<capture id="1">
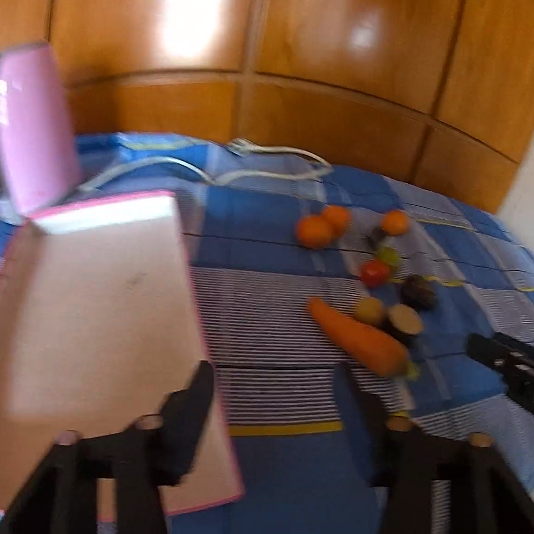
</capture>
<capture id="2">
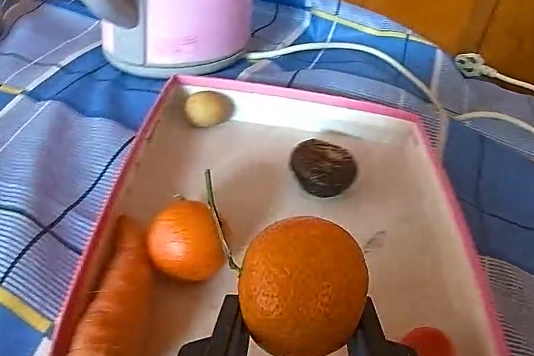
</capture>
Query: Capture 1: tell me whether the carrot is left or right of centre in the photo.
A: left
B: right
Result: B
